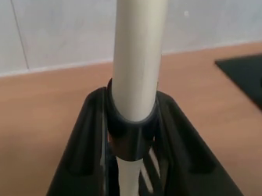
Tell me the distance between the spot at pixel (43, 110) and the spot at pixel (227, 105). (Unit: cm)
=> Approx. 41.9 cm
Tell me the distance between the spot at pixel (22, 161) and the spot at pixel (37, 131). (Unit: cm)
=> Approx. 7.2 cm
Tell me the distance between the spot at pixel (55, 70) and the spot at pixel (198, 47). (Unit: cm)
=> Approx. 43.4 cm
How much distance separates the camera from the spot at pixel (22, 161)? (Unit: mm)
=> Approx. 429 mm
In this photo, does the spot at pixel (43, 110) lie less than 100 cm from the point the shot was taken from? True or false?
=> True
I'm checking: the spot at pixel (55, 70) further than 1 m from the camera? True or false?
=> False
